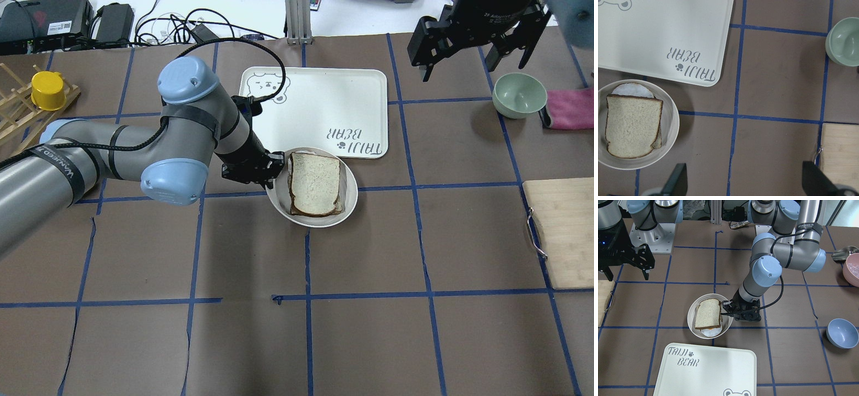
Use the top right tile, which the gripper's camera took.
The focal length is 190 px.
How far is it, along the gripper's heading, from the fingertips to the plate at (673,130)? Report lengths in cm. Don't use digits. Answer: Thirty-three centimetres
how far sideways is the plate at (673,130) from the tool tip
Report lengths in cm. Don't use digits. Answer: Left sixteen centimetres
